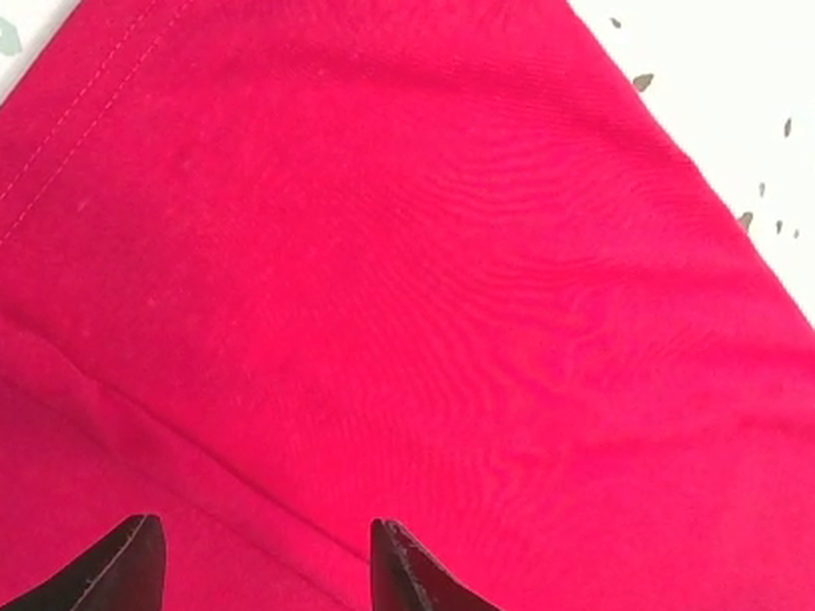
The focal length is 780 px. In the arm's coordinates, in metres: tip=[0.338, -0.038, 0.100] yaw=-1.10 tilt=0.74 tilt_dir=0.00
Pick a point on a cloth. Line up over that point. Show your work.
Cloth: pixel (323, 245)
Going straight down, the gripper lands at: (162, 434)
Gap right in the picture ~ 0.052 m
Gap up in the picture ~ 0.054 m
Picture right, in the arm's axes = (cos(yaw), sin(yaw)) = (cos(-1.10), sin(-1.10)) = (0.454, -0.891)
Picture up, in the arm's axes = (-sin(yaw), cos(yaw)) = (0.891, 0.454)
Move = gap right * picture right + gap up * picture up = 0.052 * (0.454, -0.891) + 0.054 * (0.891, 0.454) = (0.072, -0.022) m
New position = tip + move = (0.338, -0.038) + (0.072, -0.022) = (0.410, -0.060) m
Distance to move = sqrt(0.072**2 + (-0.022)**2) = 0.075 m
Lined up already (within 0.02 m)? 0.075 >= 0.02, so no
